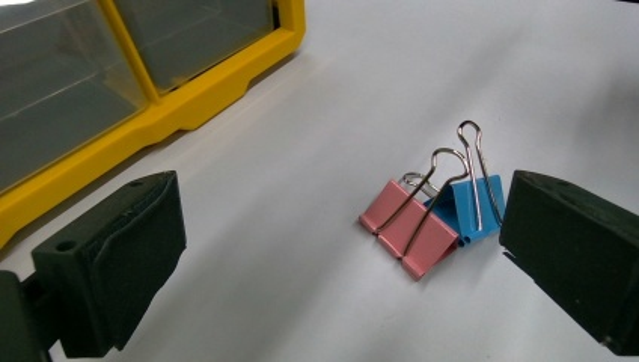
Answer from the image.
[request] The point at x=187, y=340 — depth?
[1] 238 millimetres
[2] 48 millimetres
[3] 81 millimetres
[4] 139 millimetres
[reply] 4
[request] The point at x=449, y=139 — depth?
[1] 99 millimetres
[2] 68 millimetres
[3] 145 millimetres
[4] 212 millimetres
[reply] 4
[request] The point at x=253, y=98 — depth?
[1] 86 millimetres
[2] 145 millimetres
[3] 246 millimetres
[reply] 3
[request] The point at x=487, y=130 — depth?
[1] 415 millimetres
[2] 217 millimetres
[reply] 2
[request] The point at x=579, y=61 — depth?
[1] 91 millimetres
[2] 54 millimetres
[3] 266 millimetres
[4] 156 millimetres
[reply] 3
